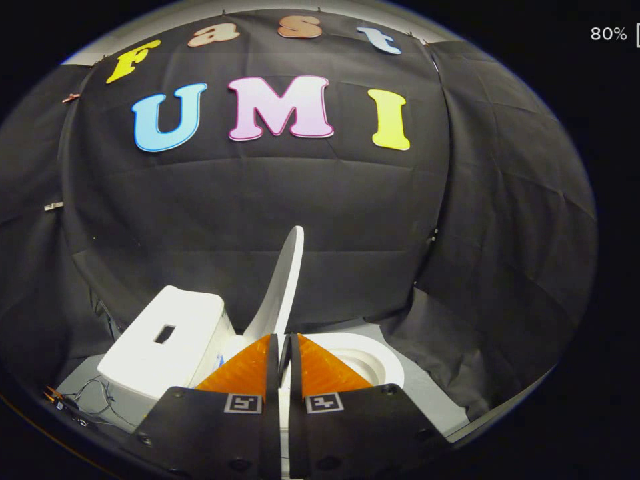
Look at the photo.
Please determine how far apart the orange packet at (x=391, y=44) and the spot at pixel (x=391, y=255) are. I can't find the orange packet in this picture.
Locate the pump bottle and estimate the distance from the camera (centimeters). I don't see the pump bottle anywhere in the frame.
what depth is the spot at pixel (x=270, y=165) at 72.9 centimeters
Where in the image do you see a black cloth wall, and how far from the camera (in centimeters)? (x=253, y=199), 77.3 centimeters
